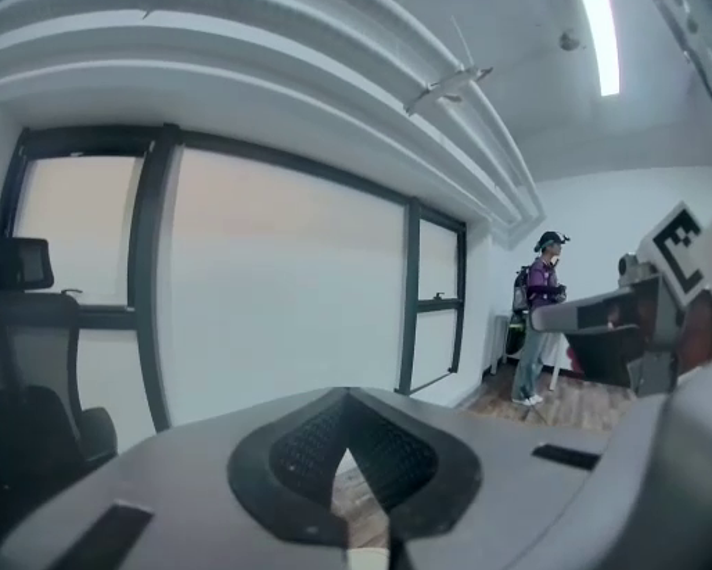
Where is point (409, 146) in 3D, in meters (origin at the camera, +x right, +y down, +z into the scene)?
(0.368, -0.927, 1.234)

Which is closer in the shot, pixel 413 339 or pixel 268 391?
pixel 268 391

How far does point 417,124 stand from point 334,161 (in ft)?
1.859

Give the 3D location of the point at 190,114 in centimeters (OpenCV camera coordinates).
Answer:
(-74.0, -78.0, 61.9)

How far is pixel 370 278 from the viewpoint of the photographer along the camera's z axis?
1.480 m

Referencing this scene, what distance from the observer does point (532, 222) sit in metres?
2.372

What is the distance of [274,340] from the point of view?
108.8 centimetres

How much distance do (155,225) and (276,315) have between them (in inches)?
29.35

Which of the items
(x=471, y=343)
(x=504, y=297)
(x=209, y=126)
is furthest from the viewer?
(x=504, y=297)

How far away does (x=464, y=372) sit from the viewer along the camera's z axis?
216.2 cm

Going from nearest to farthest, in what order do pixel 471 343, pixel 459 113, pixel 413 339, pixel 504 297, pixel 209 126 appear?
1. pixel 209 126
2. pixel 459 113
3. pixel 413 339
4. pixel 471 343
5. pixel 504 297

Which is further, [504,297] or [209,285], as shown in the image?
[504,297]

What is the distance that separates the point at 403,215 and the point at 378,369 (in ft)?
4.132

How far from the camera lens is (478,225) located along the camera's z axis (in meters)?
2.090

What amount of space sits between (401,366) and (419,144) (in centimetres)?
170.0

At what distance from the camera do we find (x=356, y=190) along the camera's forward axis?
54.70 inches

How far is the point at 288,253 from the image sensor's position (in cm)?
112.6

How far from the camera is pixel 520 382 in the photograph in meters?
1.714

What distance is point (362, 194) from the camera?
1.421m

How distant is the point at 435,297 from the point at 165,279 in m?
2.062

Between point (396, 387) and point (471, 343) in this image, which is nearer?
point (396, 387)

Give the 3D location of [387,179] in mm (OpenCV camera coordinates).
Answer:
(227, -746, 1384)

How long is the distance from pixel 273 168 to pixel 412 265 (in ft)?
4.018
